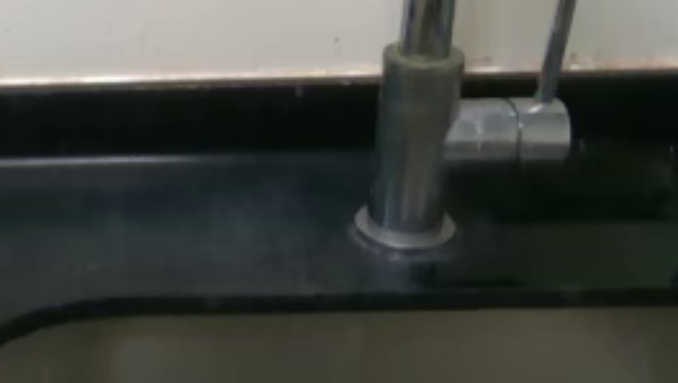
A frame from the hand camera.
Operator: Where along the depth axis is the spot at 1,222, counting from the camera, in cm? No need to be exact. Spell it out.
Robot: forty-two centimetres
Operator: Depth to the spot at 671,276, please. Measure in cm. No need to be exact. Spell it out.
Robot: forty-two centimetres
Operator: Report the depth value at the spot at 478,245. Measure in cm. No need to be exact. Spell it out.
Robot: forty-three centimetres
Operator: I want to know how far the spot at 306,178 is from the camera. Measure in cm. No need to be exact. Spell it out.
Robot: forty-seven centimetres
